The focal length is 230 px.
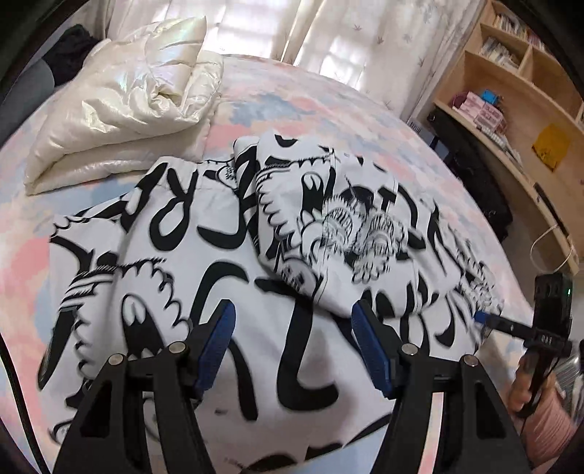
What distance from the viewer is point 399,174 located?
0.469 metres

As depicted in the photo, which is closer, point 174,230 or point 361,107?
point 174,230

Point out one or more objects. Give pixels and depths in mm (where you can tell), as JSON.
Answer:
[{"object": "curtained window", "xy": [255, 26]}, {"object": "printed garment", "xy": [226, 255], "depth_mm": 188}]

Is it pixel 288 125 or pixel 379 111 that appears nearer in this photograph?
pixel 288 125

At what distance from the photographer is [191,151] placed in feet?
0.811

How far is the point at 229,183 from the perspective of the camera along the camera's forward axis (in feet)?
0.764

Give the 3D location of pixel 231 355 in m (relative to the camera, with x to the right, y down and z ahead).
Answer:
(-0.041, 0.074, 0.139)

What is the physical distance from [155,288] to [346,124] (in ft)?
1.977

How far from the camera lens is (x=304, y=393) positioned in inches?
5.41

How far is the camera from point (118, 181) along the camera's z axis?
0.210 metres

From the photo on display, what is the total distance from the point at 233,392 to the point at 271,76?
861 millimetres

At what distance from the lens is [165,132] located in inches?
8.21

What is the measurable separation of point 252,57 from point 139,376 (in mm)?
1261

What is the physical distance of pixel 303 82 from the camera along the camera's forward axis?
27.04 inches

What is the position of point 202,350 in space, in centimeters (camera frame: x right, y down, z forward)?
(-3.2, 3.8, 7.2)

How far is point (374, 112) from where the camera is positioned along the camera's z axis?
0.762 meters

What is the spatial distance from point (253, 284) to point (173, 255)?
0.236 ft

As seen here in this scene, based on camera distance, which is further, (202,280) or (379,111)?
(379,111)
